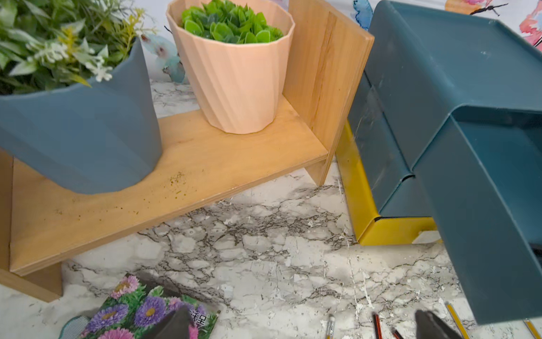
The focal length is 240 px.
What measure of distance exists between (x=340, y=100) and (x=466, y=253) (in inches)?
7.81

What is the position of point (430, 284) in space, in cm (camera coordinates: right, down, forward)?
(22.3, 15.0, 29.6)

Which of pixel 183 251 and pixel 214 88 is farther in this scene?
pixel 183 251

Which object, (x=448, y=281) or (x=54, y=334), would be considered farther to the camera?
(x=448, y=281)

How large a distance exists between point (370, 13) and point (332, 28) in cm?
22.9

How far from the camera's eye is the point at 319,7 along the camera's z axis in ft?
0.904

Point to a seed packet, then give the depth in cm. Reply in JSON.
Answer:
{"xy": [123, 324], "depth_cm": 24.7}

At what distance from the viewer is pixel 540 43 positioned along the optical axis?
0.424 m

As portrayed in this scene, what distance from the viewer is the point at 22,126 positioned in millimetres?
189

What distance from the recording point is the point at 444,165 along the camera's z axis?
17.8 centimetres

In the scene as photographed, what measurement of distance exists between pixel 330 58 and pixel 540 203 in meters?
0.255

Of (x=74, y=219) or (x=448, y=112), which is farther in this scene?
(x=74, y=219)

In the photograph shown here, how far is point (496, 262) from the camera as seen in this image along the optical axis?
0.129 metres

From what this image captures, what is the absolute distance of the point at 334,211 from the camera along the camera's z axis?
363 millimetres

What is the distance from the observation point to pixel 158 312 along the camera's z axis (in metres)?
0.257

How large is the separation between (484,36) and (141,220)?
0.425 metres

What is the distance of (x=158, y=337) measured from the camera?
83 millimetres

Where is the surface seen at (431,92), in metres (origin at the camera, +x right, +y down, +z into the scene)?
(0.140, -0.062, 0.194)
